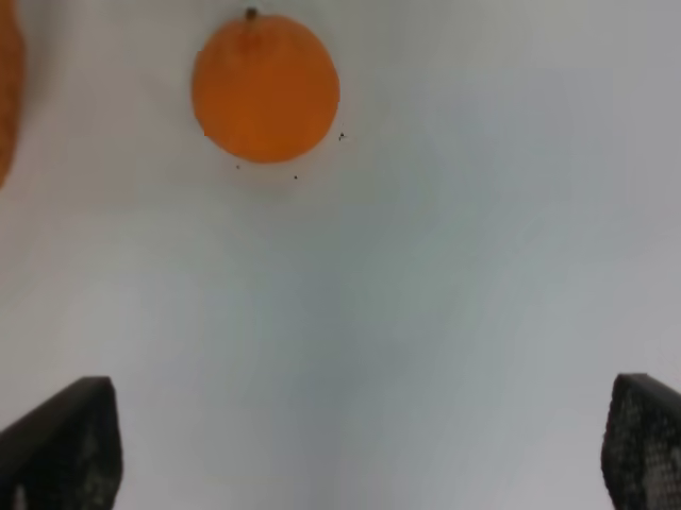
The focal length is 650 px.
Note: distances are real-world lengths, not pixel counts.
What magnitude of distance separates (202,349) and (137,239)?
3.05 inches

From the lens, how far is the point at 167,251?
39.1 cm

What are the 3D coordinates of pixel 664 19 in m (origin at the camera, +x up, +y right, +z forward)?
(0.153, 0.208, 0.422)

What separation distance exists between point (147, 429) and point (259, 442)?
6.4cm

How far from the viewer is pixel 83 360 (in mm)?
379

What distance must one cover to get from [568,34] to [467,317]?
19.5cm

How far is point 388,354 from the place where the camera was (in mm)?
380

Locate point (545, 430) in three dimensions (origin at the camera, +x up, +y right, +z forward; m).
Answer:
(-0.100, 0.116, 0.374)

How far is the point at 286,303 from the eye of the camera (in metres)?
0.386

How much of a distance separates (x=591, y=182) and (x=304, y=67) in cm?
18.8

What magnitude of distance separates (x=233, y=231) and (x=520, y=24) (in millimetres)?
227

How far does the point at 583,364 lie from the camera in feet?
1.246

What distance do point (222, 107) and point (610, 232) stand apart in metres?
0.239

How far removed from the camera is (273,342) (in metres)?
0.382

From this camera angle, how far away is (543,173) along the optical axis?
0.401m

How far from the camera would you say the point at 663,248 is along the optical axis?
0.392m

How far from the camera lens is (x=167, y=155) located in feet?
1.318

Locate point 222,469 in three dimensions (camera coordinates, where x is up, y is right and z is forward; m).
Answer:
(-0.121, -0.068, 0.369)
